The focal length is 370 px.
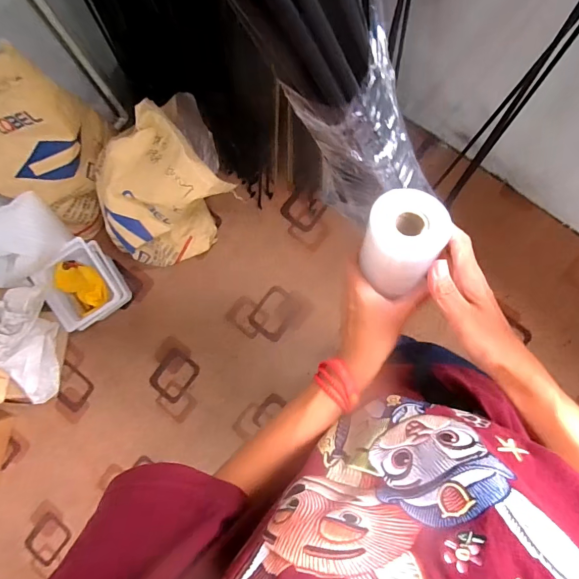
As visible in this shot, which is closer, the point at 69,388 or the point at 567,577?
the point at 567,577

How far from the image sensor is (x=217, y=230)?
1.45m

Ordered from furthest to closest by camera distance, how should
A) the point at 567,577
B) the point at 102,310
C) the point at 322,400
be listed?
1. the point at 102,310
2. the point at 322,400
3. the point at 567,577

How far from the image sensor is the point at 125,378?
1.48m

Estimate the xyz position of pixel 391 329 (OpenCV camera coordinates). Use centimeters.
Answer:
(10.2, 4.1, 35.8)

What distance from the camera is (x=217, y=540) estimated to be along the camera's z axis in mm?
240

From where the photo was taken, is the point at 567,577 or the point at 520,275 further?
the point at 520,275

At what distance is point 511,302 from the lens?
1.24m

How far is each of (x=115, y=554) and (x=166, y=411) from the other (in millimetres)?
1287

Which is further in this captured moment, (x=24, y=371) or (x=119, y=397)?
(x=119, y=397)

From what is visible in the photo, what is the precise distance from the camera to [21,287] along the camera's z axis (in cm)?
133.6

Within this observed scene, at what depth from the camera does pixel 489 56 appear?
86.4cm

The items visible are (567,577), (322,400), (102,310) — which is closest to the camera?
(567,577)

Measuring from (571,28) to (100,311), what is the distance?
1.48m

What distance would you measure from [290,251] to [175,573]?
1241mm

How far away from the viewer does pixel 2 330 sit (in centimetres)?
126.8

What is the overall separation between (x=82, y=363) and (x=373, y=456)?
4.968 ft

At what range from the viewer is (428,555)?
182mm

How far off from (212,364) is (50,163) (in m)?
0.83

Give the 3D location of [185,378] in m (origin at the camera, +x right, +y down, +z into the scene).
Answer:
(-0.389, 0.340, 1.428)

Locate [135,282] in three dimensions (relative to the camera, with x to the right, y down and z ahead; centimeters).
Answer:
(-60.1, -2.0, 152.7)

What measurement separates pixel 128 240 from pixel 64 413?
0.78 metres

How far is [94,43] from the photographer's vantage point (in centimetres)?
133.0
